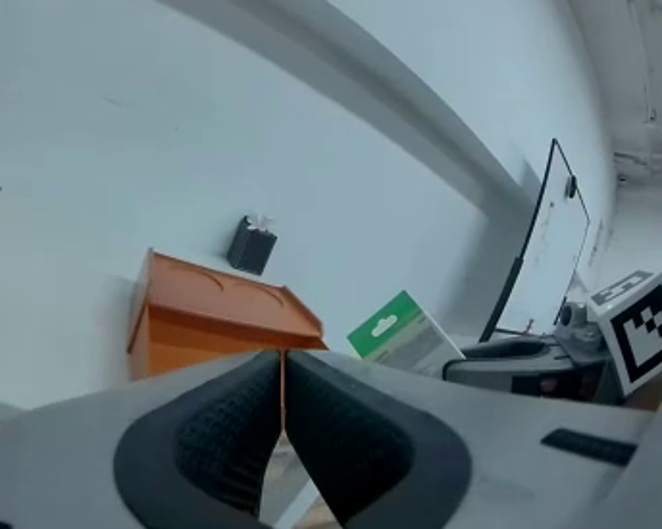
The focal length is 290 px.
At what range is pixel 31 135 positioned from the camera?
18.30 inches

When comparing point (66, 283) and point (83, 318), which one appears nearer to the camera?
point (83, 318)

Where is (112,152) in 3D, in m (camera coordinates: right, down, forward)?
(-0.584, -0.287, 0.605)

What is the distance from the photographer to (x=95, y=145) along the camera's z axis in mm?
571

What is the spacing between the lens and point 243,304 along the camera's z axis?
43.2 cm

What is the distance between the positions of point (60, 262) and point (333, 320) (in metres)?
1.016

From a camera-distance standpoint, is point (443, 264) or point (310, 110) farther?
point (443, 264)

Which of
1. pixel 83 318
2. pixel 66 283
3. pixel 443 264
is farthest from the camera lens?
pixel 443 264

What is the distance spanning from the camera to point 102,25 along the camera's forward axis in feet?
1.507

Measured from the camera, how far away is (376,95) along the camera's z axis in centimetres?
99.9

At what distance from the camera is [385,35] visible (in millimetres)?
750

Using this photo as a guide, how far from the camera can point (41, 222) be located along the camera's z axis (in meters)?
0.440

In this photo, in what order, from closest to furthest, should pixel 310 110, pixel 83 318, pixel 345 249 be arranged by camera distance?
pixel 83 318 < pixel 310 110 < pixel 345 249

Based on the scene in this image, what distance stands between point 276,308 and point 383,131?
892 mm

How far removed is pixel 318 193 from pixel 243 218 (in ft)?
0.940

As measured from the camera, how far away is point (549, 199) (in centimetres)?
140.8

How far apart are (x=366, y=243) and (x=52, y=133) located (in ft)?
3.753

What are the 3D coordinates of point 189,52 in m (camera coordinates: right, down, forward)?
(-0.387, -0.592, 0.616)

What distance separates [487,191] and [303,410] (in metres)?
1.847

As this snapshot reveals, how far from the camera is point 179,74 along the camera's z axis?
0.624 metres

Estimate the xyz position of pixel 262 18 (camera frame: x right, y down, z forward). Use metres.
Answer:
(-0.189, -0.760, 0.683)

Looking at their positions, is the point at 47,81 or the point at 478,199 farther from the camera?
the point at 478,199

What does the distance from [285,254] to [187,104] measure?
23.16 inches
